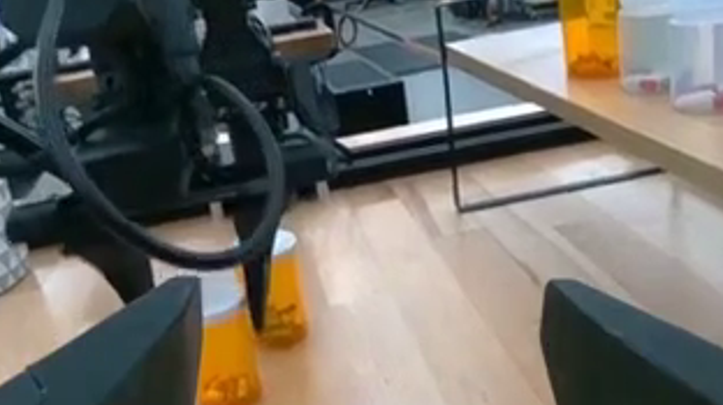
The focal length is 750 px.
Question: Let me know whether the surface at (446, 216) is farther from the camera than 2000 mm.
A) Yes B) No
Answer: B)

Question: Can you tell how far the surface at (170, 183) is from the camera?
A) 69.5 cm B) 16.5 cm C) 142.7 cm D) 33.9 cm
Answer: D)

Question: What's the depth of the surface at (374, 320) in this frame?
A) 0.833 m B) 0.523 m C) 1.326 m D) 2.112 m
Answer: B)

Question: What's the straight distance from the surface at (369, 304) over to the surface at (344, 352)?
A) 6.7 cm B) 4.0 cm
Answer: A)

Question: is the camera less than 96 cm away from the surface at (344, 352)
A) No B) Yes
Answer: B)

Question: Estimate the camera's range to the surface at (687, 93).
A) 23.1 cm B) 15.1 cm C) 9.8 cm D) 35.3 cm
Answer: D)

